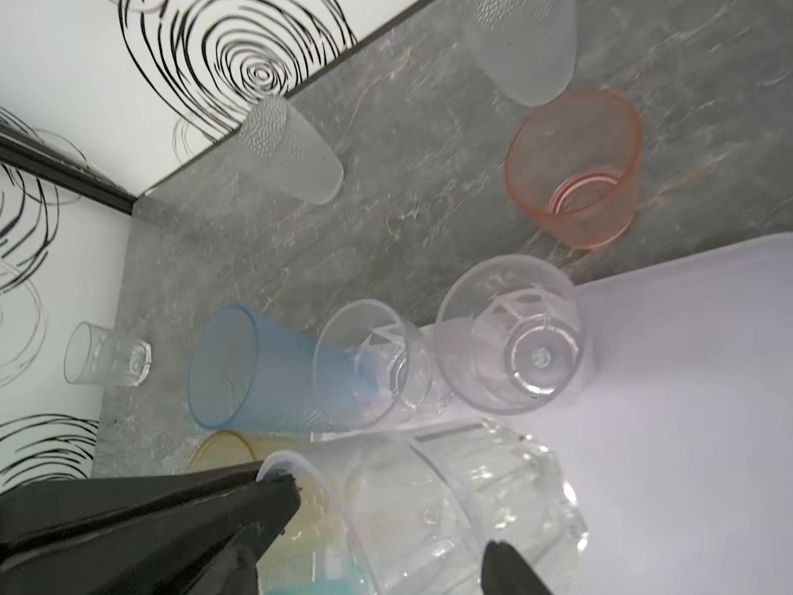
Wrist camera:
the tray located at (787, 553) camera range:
213 mm
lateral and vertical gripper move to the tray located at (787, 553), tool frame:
Right 213 mm; down 105 mm
